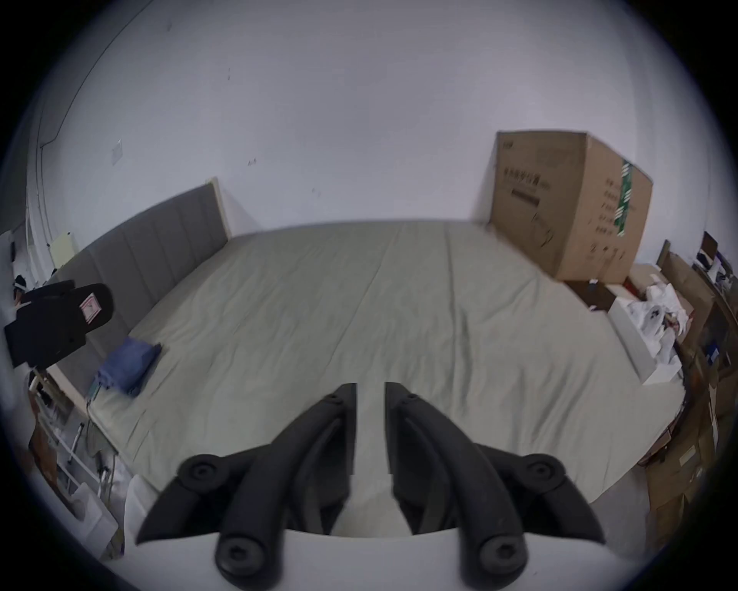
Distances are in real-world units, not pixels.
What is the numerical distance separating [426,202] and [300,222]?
2.192ft

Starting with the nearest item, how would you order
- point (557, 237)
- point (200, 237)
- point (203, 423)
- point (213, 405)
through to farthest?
point (203, 423), point (213, 405), point (557, 237), point (200, 237)

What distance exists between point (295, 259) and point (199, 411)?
0.58 m

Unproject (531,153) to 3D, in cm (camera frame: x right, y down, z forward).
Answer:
(63.7, -55.8, 57.6)

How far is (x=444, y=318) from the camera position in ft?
1.51

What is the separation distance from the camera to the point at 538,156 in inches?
21.25

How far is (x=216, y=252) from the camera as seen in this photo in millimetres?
957

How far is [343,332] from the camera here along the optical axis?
1.453 feet

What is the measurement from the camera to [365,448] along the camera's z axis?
0.25 m

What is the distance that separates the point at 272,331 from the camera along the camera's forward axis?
0.45 meters

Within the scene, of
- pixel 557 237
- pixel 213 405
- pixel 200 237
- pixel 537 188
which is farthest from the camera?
pixel 200 237

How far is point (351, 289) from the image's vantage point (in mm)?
571

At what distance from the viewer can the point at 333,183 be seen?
983 millimetres

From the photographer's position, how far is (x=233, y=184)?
3.178 ft

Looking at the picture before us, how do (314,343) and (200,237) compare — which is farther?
(200,237)

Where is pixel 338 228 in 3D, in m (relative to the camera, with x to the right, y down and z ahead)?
(-0.142, -0.318, 1.000)

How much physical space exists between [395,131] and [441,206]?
0.43m

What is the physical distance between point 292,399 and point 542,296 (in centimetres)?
66.6

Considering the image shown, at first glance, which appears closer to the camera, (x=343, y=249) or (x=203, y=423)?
(x=203, y=423)

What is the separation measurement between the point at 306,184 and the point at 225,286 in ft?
2.17

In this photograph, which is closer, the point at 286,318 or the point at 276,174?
the point at 286,318

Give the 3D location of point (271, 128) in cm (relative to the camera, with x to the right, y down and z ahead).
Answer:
(-48.1, -83.0, 80.8)

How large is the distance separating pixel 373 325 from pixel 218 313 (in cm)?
42.8
